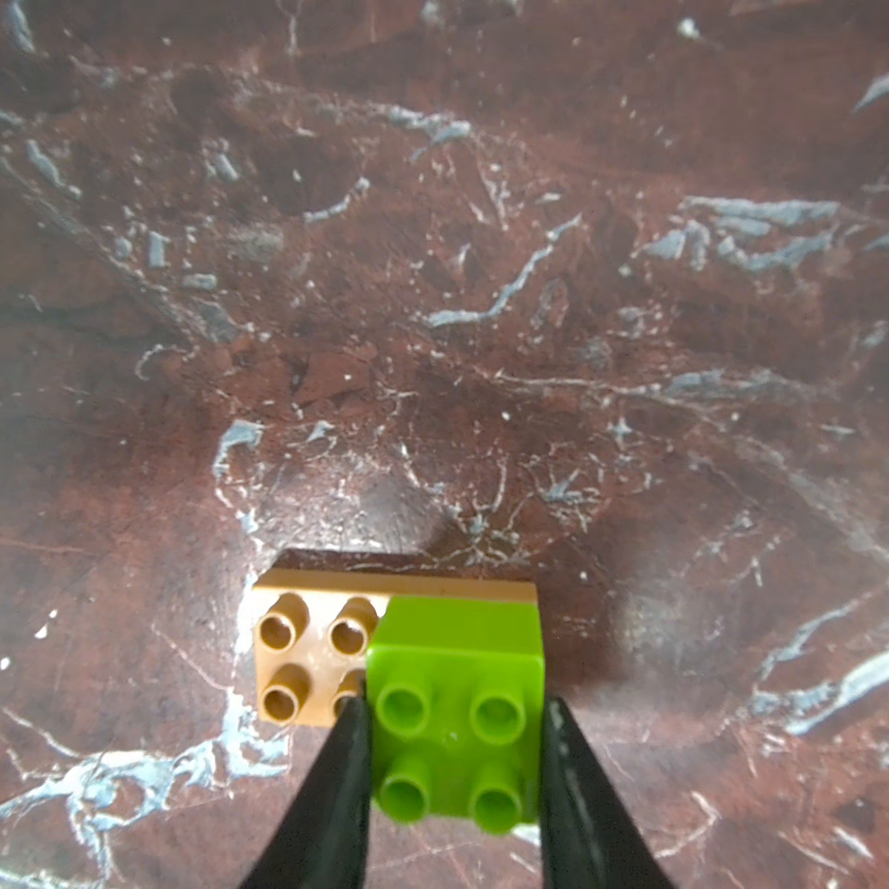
To line the hand up with the small lime green brick seen at (456, 653), how far left or right, and how far up or down? Roughly is fine. Answer: right by 0 centimeters, up by 2 centimeters
Find the distance between the tan brick seen at (307, 653) and the camera. Roughly is fine. Answer: 11 centimeters
Along the viewing direction, how far away is the small lime green brick seen at (456, 653)? Roughly is fine. Answer: 9 centimeters
